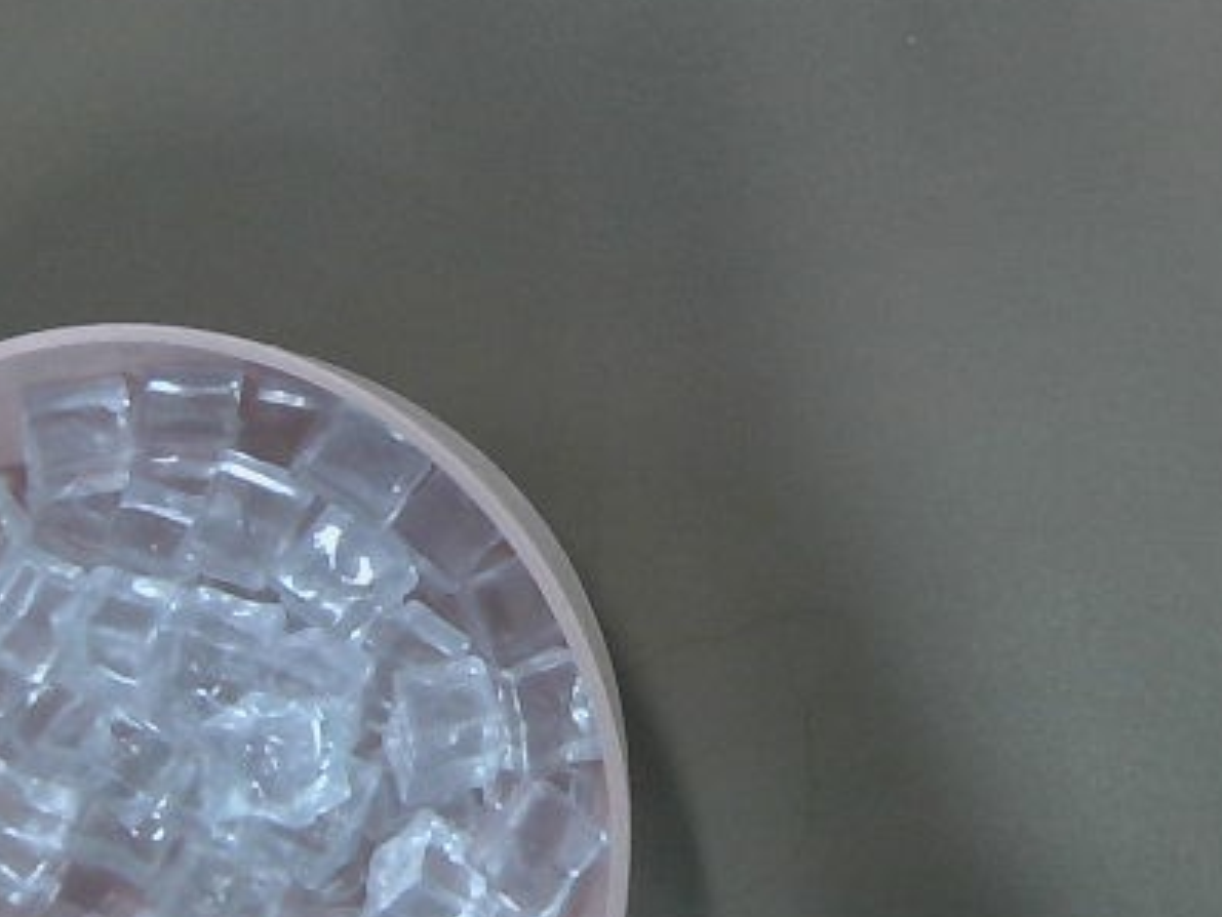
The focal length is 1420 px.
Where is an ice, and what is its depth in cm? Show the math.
Location: (537, 844)
Endpoints: (501, 895), (572, 801)
Apparent size = sqrt((572 - 501)^2 + (895 - 801)^2) = 118 px
Actual size ≈ 2.5 cm
Depth = focal length * actual size / apparent size = 1420 * 2.5 / 118 = 30.1 cm
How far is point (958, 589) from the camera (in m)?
0.362
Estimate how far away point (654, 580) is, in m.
0.371
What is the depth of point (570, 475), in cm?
37.1
